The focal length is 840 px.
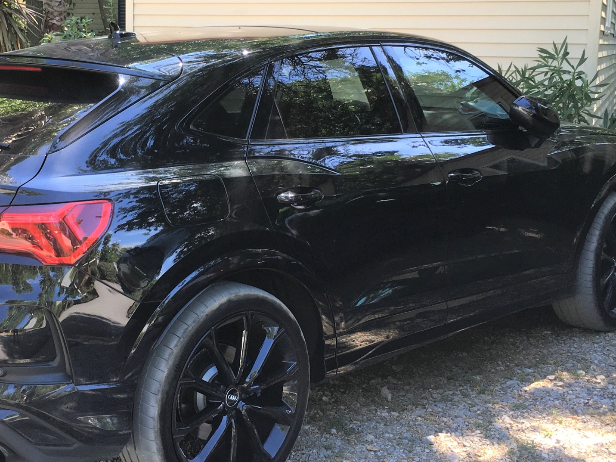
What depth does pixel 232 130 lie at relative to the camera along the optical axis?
292cm

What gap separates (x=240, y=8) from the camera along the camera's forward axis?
957 centimetres

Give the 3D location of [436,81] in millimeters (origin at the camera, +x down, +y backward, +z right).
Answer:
(-683, -3861, 583)

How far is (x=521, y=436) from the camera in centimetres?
366

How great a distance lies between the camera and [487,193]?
3794 millimetres

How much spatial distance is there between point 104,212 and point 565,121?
450cm

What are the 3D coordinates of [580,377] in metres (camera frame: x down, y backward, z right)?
(0.71, -4.31, 1.32)

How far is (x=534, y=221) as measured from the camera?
13.4ft

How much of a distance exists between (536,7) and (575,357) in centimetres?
490

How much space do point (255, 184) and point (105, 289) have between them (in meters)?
0.69

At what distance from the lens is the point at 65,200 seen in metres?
2.39

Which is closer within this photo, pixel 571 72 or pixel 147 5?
pixel 571 72

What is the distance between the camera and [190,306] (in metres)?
2.70

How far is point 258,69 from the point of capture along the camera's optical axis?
309 centimetres

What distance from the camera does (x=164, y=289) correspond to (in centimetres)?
258

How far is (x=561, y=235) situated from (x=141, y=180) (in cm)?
246

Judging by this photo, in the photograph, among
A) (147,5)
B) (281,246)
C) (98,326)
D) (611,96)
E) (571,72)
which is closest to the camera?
(98,326)

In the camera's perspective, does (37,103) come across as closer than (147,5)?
Yes

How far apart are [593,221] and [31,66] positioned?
304cm

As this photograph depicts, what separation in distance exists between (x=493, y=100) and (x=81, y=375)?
2.52 m

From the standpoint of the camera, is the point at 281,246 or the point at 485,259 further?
the point at 485,259

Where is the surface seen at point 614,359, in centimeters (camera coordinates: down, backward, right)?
(65, -456, 156)

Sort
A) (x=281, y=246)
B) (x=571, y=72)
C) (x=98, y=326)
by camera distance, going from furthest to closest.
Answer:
1. (x=571, y=72)
2. (x=281, y=246)
3. (x=98, y=326)
